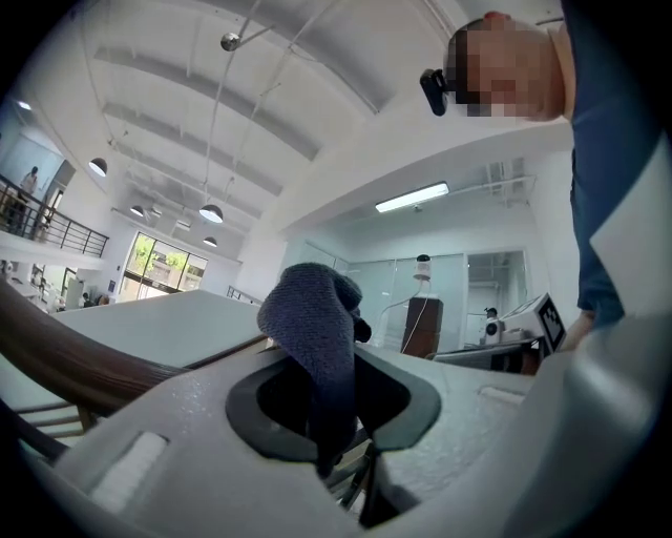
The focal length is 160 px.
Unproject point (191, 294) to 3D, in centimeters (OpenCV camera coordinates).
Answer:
(-134.4, 26.5, 118.8)

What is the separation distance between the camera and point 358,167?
4.623ft

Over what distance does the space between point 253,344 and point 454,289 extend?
2.817 metres

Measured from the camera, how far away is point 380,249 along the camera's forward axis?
3.356 m

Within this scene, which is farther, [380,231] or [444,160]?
[380,231]

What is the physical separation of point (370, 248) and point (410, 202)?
151.9cm

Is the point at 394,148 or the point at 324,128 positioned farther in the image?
the point at 324,128

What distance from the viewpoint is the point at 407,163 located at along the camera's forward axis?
3.165ft

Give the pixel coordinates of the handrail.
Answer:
[63,356]

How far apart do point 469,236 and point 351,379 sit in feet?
10.209

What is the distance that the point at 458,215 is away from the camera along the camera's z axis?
2.372m

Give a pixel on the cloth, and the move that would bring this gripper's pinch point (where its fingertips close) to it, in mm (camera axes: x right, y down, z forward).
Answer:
(313, 325), offset (-20, -21, -25)

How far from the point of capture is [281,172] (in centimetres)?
315.3

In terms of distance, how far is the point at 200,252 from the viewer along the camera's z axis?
5.079 metres

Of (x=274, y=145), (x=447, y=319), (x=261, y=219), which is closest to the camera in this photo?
(x=447, y=319)

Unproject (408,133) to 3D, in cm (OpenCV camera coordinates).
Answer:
(63.5, -113.7, 105.4)

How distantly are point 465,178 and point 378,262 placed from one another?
2.270 metres

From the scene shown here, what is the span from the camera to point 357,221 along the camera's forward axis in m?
3.863

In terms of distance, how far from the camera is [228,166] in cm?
282.0
